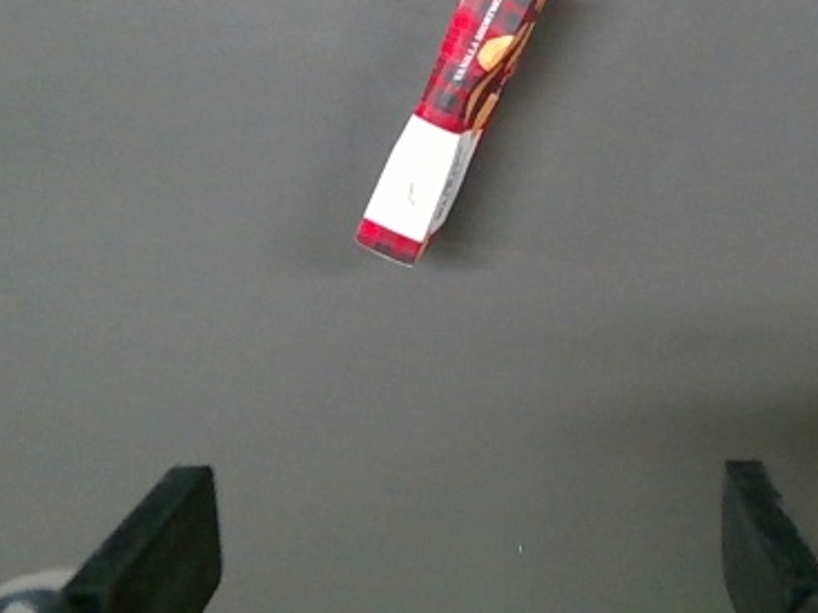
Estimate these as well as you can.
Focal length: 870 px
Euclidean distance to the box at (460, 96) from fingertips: 38.0cm.
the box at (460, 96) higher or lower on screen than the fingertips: Higher.
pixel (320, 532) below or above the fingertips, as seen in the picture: Below.
